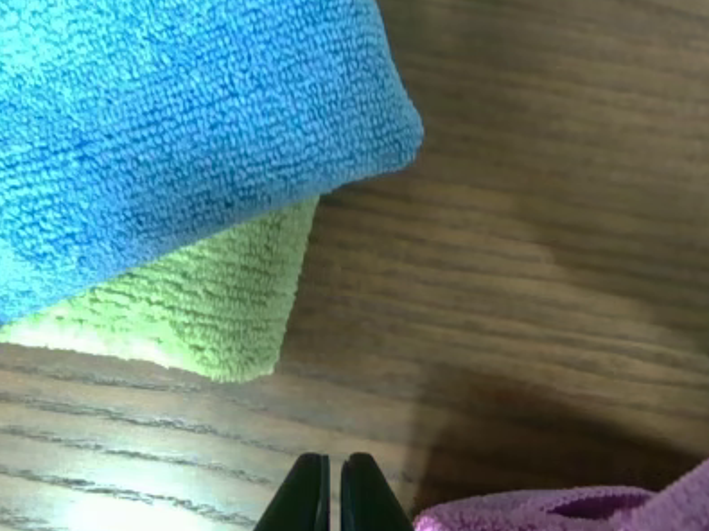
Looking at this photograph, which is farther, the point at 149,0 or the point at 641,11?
the point at 641,11

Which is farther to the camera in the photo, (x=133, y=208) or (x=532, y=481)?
(x=532, y=481)

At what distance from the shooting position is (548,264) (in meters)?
0.173

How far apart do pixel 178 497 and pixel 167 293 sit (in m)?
0.067

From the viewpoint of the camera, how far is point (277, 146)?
99 millimetres

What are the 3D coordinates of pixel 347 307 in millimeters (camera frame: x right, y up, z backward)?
(-2, -12, -166)

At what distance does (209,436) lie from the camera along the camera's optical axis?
0.162 metres

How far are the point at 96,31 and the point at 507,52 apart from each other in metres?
0.118

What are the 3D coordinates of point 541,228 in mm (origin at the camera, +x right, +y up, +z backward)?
(54, 11, -173)

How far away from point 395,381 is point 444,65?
92mm

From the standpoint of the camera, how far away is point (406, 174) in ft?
0.553

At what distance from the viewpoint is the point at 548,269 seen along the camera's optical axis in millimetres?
173

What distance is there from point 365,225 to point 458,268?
3.0 cm

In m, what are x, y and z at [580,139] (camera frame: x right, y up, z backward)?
(0.066, 0.037, -0.174)

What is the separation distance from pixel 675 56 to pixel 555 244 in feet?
0.222

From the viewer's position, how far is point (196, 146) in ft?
0.316

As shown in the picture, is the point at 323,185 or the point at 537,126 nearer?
the point at 323,185

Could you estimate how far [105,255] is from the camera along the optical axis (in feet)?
0.329

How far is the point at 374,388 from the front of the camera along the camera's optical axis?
0.547 ft

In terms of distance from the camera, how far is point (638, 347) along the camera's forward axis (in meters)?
0.175
